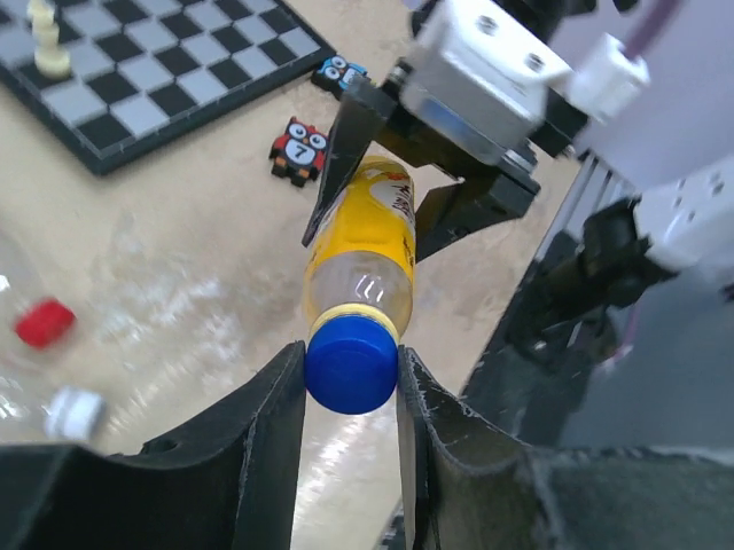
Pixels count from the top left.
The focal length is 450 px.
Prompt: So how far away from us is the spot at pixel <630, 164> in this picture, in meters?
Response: 0.68 m

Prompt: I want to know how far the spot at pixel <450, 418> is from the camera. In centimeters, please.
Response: 8 cm

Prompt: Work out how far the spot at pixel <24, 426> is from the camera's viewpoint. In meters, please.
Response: 0.27 m

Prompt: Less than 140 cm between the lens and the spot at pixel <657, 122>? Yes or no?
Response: yes

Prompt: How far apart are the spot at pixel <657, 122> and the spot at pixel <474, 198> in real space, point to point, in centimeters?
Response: 57 cm

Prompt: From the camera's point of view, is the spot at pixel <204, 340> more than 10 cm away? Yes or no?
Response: yes

